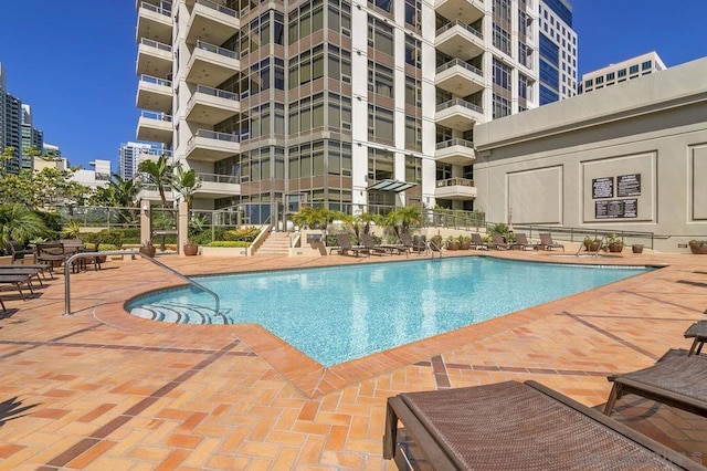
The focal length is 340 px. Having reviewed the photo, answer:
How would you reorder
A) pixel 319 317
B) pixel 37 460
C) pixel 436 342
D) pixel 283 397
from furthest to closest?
1. pixel 319 317
2. pixel 436 342
3. pixel 283 397
4. pixel 37 460

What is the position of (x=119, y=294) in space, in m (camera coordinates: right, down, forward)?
(-4.92, 1.25, 7.10)

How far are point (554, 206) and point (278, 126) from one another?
68.5 ft

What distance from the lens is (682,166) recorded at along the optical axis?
19.2m

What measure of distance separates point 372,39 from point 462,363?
2696cm

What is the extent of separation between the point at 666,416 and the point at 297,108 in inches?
988

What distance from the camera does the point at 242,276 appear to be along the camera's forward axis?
11359 mm

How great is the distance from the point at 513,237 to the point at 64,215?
82.2 ft

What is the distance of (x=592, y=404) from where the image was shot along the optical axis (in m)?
2.70

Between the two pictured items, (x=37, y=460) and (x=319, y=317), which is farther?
(x=319, y=317)

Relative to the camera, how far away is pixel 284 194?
24312 mm

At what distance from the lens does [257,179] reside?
25016mm

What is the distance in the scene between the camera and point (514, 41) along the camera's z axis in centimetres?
3353

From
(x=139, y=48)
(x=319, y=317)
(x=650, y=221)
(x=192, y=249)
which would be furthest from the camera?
(x=139, y=48)

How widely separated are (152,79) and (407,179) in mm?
25369

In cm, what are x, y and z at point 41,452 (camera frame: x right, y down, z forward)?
(-199, 138, 215)

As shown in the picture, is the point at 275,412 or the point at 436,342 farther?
the point at 436,342

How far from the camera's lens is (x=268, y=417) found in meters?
2.54

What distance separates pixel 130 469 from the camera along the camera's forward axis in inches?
79.2

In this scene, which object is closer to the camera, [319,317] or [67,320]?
[67,320]

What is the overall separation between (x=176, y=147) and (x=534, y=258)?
29.4 m

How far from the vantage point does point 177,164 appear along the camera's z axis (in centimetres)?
2378

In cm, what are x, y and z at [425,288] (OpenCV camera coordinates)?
(210, 152, 977)
